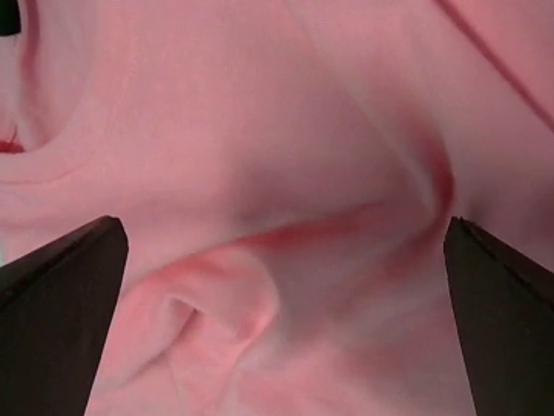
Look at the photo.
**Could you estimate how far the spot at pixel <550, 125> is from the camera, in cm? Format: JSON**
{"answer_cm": 14.1}

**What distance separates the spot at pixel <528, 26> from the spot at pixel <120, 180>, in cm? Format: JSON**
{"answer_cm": 16.6}

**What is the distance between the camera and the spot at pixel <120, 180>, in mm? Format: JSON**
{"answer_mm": 243}

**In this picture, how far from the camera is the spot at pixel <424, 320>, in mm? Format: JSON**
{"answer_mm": 183}

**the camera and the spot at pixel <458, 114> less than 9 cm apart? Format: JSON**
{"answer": false}

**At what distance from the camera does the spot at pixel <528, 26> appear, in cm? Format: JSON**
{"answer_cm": 13.3}

